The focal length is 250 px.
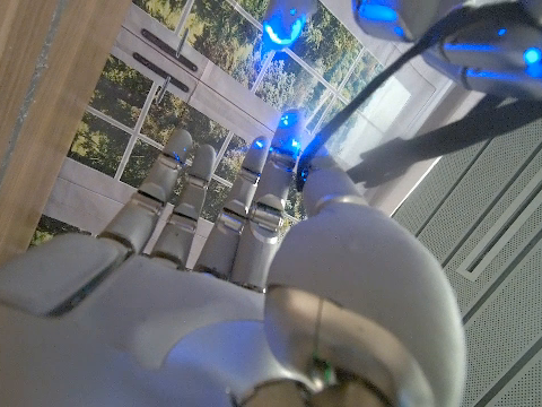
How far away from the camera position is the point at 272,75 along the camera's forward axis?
0.61 m

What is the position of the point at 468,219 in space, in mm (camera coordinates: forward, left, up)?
(1292, -914, -74)

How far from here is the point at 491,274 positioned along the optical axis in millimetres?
1154

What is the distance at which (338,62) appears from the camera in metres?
0.66

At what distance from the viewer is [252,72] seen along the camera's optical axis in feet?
1.96

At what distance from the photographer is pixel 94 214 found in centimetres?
58.2

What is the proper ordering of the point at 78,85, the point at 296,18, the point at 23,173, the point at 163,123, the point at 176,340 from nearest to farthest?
the point at 176,340
the point at 296,18
the point at 23,173
the point at 78,85
the point at 163,123

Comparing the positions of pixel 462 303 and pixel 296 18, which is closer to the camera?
pixel 296 18

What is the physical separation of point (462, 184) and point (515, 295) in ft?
1.66

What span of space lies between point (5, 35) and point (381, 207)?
33.87 inches

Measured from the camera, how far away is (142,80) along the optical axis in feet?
1.73

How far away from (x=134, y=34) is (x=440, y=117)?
2.696 ft

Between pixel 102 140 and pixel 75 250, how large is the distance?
594mm

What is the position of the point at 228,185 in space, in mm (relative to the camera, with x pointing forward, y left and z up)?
(674, 117, 43)

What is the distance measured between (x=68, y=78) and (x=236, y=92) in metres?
0.34

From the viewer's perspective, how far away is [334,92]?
0.68 m

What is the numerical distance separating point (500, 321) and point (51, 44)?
1526mm

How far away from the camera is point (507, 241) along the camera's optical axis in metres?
1.17

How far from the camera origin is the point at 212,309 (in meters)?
0.06

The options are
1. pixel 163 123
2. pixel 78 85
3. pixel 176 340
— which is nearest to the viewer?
pixel 176 340

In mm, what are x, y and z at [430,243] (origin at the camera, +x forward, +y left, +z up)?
(1362, -794, -190)

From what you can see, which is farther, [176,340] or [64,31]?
[64,31]

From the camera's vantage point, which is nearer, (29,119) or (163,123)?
(29,119)
